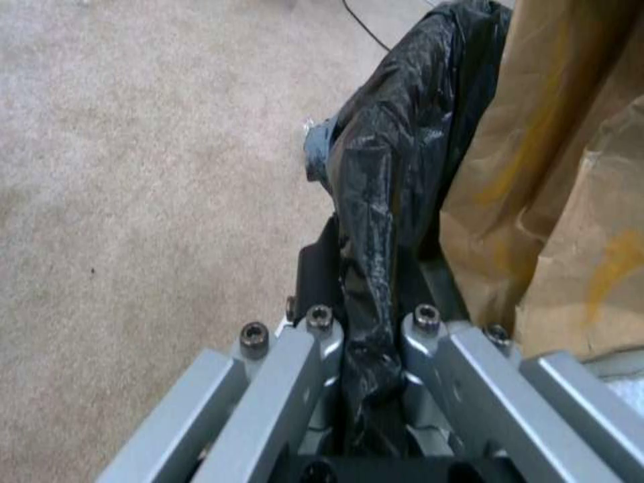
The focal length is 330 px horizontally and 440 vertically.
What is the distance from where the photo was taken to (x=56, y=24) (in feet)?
2.340

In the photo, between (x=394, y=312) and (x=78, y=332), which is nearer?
(x=394, y=312)

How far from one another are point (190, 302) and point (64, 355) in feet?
0.500

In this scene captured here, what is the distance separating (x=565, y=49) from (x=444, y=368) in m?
0.112

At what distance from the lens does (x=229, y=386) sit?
0.259 feet

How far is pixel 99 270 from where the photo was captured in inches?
18.20

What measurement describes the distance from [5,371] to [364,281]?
18.73 inches

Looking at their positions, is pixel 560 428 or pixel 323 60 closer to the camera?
pixel 560 428

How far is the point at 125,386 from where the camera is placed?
1.305 ft

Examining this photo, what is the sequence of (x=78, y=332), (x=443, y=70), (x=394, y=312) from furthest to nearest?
(x=78, y=332), (x=443, y=70), (x=394, y=312)

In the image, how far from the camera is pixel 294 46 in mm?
989

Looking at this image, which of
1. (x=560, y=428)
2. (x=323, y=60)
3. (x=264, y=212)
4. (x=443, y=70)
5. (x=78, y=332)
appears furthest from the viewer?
(x=323, y=60)

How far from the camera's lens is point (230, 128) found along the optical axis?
0.704 metres

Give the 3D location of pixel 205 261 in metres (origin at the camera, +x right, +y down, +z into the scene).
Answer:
(-0.185, 0.024, 0.519)

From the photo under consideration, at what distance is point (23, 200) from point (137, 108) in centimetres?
24.3

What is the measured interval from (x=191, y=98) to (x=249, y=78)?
0.553 feet

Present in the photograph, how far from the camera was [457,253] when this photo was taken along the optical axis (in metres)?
0.192

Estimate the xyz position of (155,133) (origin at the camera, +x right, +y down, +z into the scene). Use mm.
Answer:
(-323, -158, 632)

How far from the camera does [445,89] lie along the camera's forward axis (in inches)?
5.12

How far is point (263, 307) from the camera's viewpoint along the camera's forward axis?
0.508 meters

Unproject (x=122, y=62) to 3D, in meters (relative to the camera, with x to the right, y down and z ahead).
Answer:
(-0.440, -0.298, 0.713)

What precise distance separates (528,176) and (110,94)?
0.748 m

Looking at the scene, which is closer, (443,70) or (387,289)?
(387,289)
